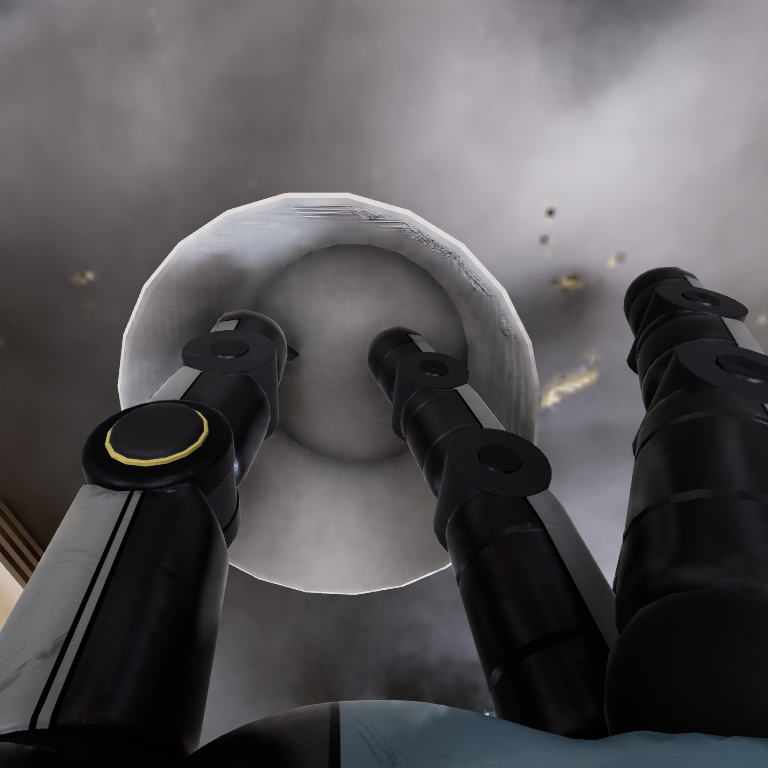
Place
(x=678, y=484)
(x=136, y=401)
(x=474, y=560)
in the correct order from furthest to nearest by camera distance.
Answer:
1. (x=136, y=401)
2. (x=474, y=560)
3. (x=678, y=484)

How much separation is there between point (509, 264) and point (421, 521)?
10.3cm

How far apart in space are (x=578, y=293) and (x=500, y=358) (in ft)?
0.201

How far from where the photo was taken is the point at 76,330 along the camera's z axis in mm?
209

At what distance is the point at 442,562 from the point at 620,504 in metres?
0.109

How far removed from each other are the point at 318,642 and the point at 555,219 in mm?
228

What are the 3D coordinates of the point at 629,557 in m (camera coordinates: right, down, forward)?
(0.031, 0.022, 0.061)

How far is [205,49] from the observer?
6.86 inches

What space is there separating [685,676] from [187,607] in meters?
0.066

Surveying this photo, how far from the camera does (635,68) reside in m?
0.167

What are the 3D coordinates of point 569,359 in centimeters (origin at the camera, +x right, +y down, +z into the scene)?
(7.6, -1.0, 19.7)

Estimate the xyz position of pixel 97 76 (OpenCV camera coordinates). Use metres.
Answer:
(-0.106, -0.114, 0.179)

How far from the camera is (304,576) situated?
6.18 inches

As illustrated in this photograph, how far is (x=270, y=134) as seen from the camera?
0.593 feet

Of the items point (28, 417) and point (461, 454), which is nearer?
point (461, 454)

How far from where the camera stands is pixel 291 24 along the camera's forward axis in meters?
0.170

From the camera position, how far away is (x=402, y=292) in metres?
0.192

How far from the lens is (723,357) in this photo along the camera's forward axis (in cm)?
9.0

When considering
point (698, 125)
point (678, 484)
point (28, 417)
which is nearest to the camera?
point (678, 484)

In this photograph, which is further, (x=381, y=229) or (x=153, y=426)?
(x=381, y=229)

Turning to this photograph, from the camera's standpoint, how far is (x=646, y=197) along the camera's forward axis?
0.178 meters

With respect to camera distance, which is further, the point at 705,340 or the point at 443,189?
the point at 443,189

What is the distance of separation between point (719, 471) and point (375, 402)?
151 millimetres
